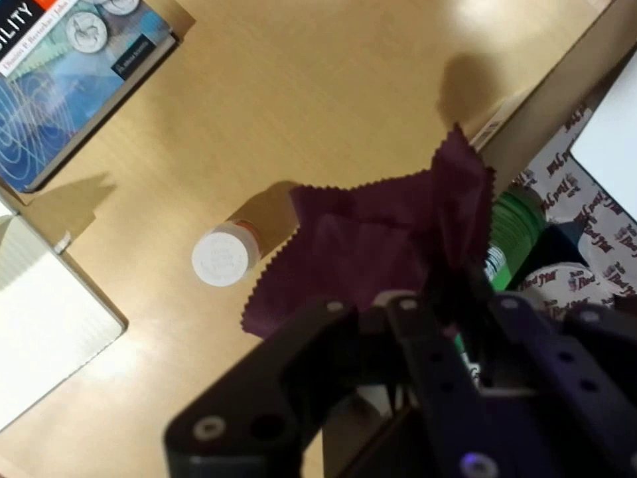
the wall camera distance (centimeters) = No wall in view.
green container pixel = (x=515, y=229)
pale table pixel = (x=306, y=86)
